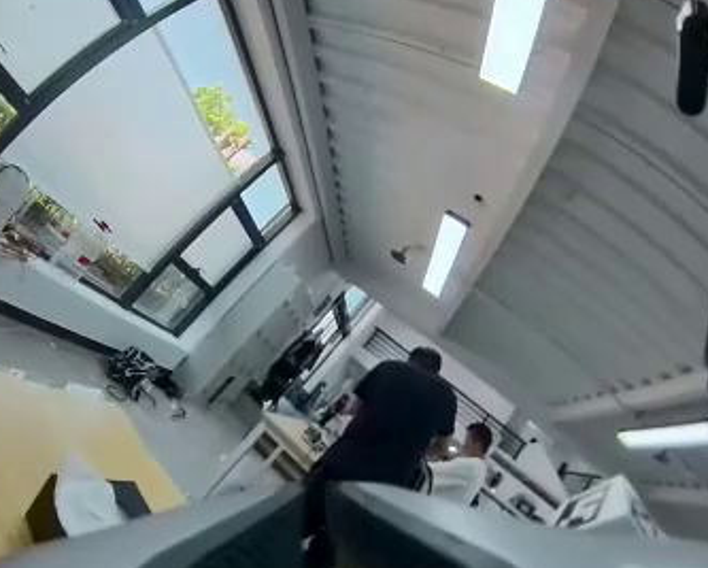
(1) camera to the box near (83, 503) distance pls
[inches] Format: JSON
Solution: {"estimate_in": 7.4}
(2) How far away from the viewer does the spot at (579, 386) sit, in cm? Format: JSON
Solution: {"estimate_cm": 308.9}
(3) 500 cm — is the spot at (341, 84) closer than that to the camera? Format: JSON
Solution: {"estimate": true}
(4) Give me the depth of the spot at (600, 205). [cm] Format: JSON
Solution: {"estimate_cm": 170.2}
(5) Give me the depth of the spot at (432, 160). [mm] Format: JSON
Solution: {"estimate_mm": 2417}
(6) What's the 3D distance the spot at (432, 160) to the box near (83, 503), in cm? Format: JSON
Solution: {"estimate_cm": 264.2}
